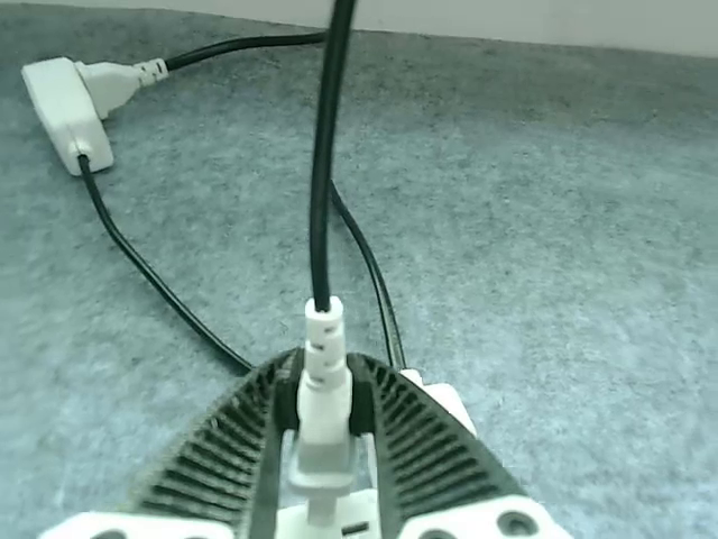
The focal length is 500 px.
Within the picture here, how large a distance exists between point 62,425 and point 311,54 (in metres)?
0.24

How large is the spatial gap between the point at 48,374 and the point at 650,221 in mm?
255

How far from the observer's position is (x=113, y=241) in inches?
7.69

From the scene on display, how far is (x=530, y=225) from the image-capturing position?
0.757 ft

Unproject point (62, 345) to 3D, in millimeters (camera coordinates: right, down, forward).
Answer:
(-100, 24, 165)

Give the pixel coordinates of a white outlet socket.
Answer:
(452, 402)

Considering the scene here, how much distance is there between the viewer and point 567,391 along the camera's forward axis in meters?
0.18

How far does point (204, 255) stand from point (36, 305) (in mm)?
58

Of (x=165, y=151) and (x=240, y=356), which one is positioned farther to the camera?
(x=165, y=151)

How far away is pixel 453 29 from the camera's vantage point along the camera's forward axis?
0.34 metres

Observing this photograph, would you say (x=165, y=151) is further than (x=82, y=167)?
Yes

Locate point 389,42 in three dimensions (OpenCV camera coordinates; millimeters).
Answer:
(12, -147, 329)

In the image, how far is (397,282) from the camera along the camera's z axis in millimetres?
199

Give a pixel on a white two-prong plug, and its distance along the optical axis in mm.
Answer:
[320,422], 103 mm

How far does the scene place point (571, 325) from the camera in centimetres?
19.6

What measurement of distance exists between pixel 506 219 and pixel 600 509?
4.86 inches

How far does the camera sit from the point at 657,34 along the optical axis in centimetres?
35.8

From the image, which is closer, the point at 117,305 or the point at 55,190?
the point at 117,305

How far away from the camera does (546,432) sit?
166 mm
